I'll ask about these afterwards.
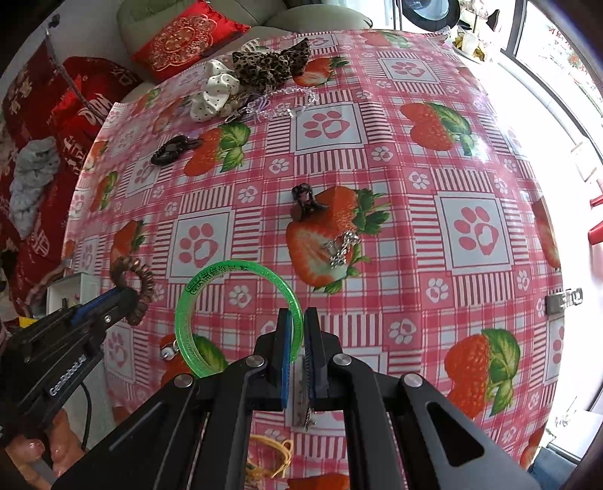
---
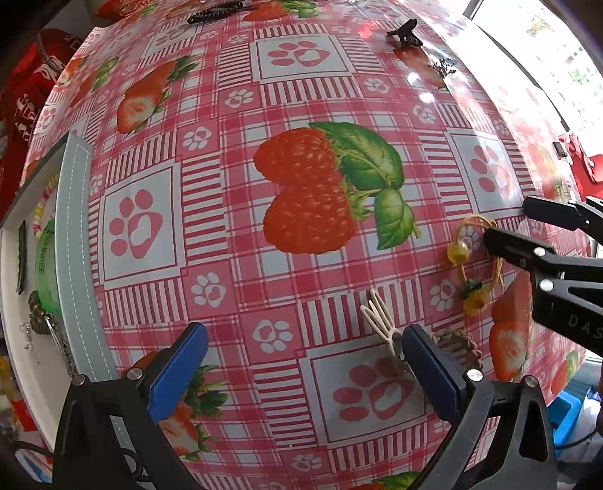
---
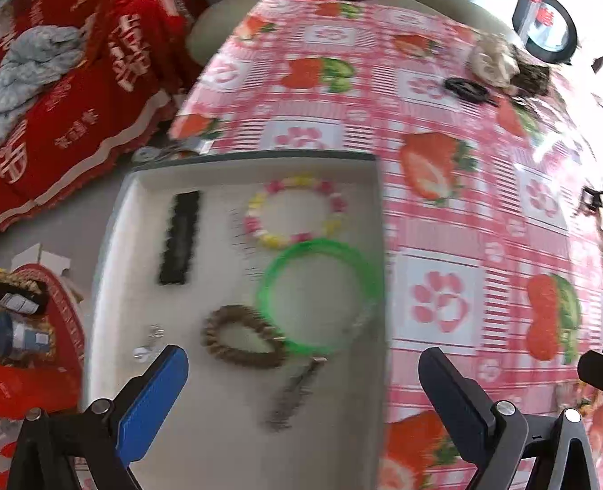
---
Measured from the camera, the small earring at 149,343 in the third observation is 18.0 centimeters away.
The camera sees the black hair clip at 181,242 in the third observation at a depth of 20.2 centimeters.
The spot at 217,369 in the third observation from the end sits 17.5 centimeters from the camera.
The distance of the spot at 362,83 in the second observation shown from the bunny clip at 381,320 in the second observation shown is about 16.1 centimeters.
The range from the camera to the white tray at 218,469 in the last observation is 14.2 centimeters.
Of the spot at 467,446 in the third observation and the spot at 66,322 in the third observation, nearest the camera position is the spot at 467,446 in the third observation.
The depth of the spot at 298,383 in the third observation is 16.2 centimeters.
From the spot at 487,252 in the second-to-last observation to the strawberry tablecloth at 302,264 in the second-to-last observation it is 12.4 centimeters.
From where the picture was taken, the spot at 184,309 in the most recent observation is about 18.8 centimeters away.
